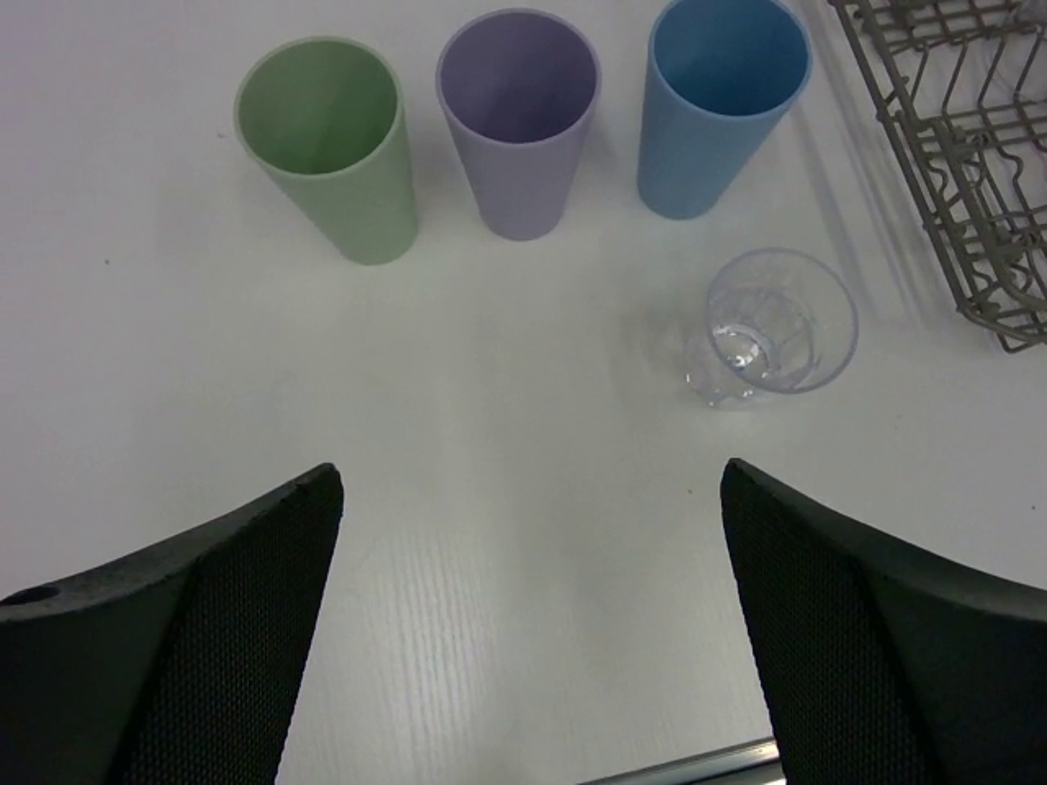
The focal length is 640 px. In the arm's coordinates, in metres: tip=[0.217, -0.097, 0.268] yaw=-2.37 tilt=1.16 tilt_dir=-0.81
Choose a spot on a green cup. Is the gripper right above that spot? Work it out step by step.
Green cup: pixel (321, 123)
Going straight down, the gripper lands at: (526, 542)
Offset right in the image ≈ -0.124 m
Offset up in the image ≈ 0.243 m
Image right, in the arm's axes = (cos(yaw), sin(yaw)) = (cos(-2.37), sin(-2.37)) = (-0.717, -0.697)
Image up, in the arm's axes = (-sin(yaw), cos(yaw)) = (0.697, -0.717)
Move = offset right × image right + offset up × image up = -0.124 × (-0.717, -0.697) + 0.243 × (0.697, -0.717) = (0.258, -0.088) m
New position = tip + move = (0.217, -0.097) + (0.258, -0.088) = (0.475, -0.185) m
Distance to move = √(0.258² + (-0.088)²) = 0.273 m
Lined up (within 0.02 m)? 0.273 ≥ 0.02, so no
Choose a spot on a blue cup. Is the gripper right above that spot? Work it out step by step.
Blue cup: pixel (728, 61)
Going straight down, the gripper lands at: (526, 542)
Offset right in the image ≈ 0.124 m
Offset up in the image ≈ 0.278 m
Image right, in the arm's axes = (cos(yaw), sin(yaw)) = (cos(-2.37), sin(-2.37)) = (-0.717, -0.697)
Image up, in the arm's axes = (-sin(yaw), cos(yaw)) = (0.697, -0.717)
Move = offset right × image right + offset up × image up = 0.124 × (-0.717, -0.697) + 0.278 × (0.697, -0.717) = (0.105, -0.286) m
New position = tip + move = (0.217, -0.097) + (0.105, -0.286) = (0.322, -0.383) m
Distance to move = √(0.105² + (-0.286)²) = 0.305 m
Lined up (within 0.02 m)? 0.305 ≥ 0.02, so no
